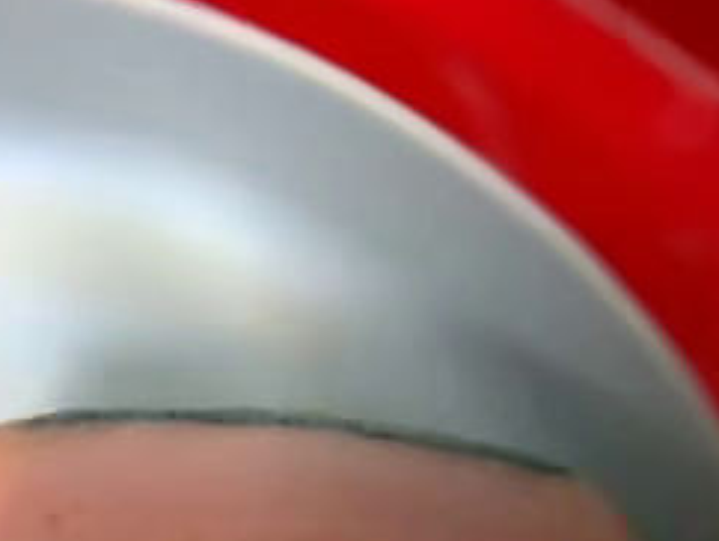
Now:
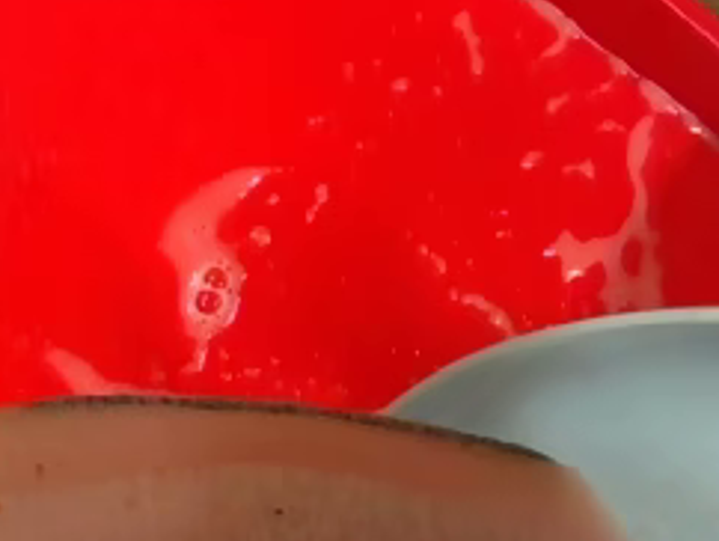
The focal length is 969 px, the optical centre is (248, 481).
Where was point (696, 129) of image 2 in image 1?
out of view
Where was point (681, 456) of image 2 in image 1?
out of view
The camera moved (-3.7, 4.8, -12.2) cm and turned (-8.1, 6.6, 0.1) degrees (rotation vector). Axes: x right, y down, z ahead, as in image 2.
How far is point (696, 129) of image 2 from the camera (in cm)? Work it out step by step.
In image 1: out of view, so can't triangulate
Depth: about 24.6 cm
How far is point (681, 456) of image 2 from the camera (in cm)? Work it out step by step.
In image 1: out of view, so can't triangulate
Depth: about 13.0 cm
